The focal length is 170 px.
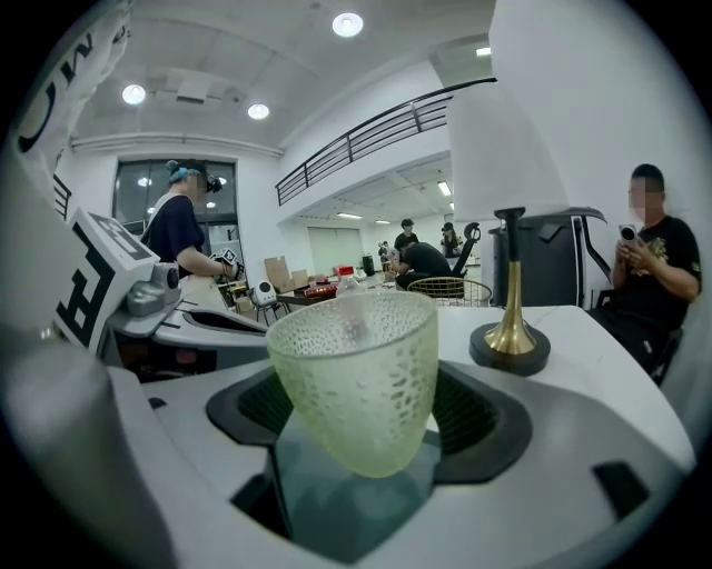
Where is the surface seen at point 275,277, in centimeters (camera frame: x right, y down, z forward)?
(-268.5, -13.8, 500.8)

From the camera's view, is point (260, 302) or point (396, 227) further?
point (396, 227)

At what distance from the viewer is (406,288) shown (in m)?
1.82

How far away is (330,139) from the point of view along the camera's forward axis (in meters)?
3.35

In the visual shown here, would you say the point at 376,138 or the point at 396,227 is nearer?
the point at 376,138

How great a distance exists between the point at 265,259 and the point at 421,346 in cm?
557.1

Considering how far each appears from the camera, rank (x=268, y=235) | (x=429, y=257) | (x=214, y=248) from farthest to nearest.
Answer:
1. (x=268, y=235)
2. (x=214, y=248)
3. (x=429, y=257)

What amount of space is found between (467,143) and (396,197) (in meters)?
4.89

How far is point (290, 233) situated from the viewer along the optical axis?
18.105 feet

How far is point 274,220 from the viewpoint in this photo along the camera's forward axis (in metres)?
5.00

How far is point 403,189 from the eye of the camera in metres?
3.83

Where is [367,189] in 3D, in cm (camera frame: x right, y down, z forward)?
(17.2, -214.4, 363.3)

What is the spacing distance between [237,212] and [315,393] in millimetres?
5921

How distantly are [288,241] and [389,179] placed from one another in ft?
12.86

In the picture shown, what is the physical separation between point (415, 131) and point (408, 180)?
1113mm

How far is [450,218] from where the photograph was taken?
19.981 feet

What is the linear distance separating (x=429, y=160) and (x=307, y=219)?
186.88 inches

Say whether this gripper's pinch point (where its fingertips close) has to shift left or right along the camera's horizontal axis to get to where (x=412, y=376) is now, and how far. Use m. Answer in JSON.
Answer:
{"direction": "right", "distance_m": 0.027}

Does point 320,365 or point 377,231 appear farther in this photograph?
point 377,231

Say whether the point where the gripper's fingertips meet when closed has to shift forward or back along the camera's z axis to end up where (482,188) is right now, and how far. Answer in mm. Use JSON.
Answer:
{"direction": "forward", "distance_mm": 44}

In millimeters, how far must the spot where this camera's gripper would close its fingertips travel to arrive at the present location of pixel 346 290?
232

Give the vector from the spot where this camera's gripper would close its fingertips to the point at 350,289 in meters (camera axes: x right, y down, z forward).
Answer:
(-0.011, -0.037, 0.227)

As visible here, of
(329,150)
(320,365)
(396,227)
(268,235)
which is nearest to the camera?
(320,365)

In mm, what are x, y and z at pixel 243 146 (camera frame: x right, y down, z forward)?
(-3601, -4175, 3719)

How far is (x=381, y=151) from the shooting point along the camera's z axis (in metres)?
2.66

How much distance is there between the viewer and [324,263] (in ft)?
22.11

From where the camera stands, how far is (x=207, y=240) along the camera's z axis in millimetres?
3686
